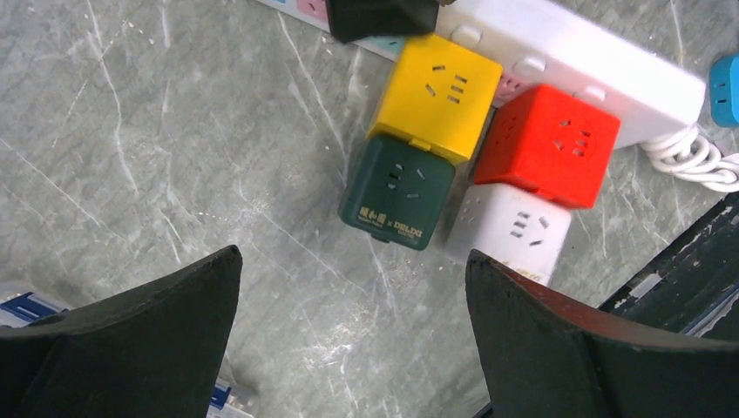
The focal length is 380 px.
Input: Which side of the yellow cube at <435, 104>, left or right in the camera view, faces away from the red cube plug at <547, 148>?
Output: Left.
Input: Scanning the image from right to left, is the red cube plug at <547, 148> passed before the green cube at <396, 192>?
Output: Yes.
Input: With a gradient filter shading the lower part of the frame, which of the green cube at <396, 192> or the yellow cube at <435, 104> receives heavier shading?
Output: The green cube.
